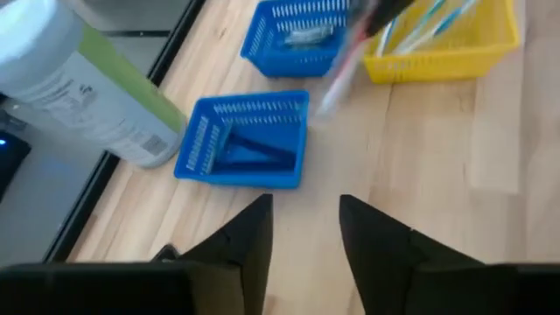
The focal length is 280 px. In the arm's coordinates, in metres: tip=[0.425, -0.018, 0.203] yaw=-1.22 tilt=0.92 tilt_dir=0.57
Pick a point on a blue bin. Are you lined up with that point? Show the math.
Blue bin: at (263, 117)
Spot straight below the gripper: (350, 281)
Offset right in the image ~ -0.085 m
Offset up in the image ~ 0.201 m
Image right, in the arm's axes = (cos(yaw), sin(yaw)) = (cos(-1.22), sin(-1.22)) = (0.344, -0.939)
Image up, in the arm's axes = (-sin(yaw), cos(yaw)) = (0.939, 0.344)
Move = offset right * image right + offset up * image up = -0.085 * (0.344, -0.939) + 0.201 * (0.939, 0.344) = (0.159, 0.149) m
Goal = tip + move = (0.425, -0.018) + (0.159, 0.149) = (0.584, 0.131) m
Distance to move = sqrt(0.159**2 + 0.149**2) = 0.218 m
Lined up (within 0.02 m)? 0.218 >= 0.02, so no
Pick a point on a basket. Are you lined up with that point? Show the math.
Basket: at (461, 55)
Spot straight below the gripper: (350, 281)
Offset right in the image ~ 0.147 m
Offset up in the image ~ 0.207 m
Image right, in the arm's axes = (cos(yaw), sin(yaw)) = (cos(-1.22), sin(-1.22)) = (0.344, -0.939)
Image up, in the arm's axes = (-sin(yaw), cos(yaw)) = (0.939, 0.344)
Move = offset right * image right + offset up * image up = 0.147 * (0.344, -0.939) + 0.207 * (0.939, 0.344) = (0.245, -0.067) m
Goal = tip + move = (0.425, -0.018) + (0.245, -0.067) = (0.670, -0.085) m
Distance to move = sqrt(0.245**2 + (-0.067)**2) = 0.254 m
Lined up (within 0.02 m)? 0.254 >= 0.02, so no
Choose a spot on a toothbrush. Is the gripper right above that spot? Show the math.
Toothbrush: at (451, 17)
Spot straight below the gripper: (350, 281)
Offset right in the image ~ 0.158 m
Offset up in the image ~ 0.274 m
Image right, in the arm's axes = (cos(yaw), sin(yaw)) = (cos(-1.22), sin(-1.22)) = (0.344, -0.939)
Image up, in the arm's axes = (-sin(yaw), cos(yaw)) = (0.939, 0.344)
Move = offset right * image right + offset up * image up = 0.158 * (0.344, -0.939) + 0.274 * (0.939, 0.344) = (0.312, -0.054) m
Goal = tip + move = (0.425, -0.018) + (0.312, -0.054) = (0.737, -0.072) m
Distance to move = sqrt(0.312**2 + (-0.054)**2) = 0.317 m
Lined up (within 0.02 m)? 0.317 >= 0.02, so no
